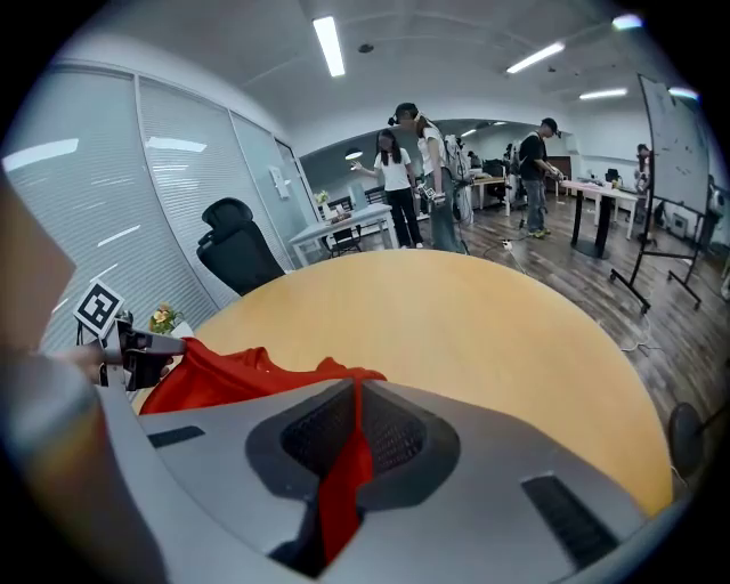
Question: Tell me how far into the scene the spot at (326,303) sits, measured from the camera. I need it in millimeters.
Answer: 333 millimeters

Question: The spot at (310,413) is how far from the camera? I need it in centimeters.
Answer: 6.9 centimeters

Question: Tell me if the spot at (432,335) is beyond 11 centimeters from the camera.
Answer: yes

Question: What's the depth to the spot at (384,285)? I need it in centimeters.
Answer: 32.1 centimeters

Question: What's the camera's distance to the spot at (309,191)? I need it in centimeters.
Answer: 310.0 centimeters

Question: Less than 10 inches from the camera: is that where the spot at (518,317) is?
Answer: yes

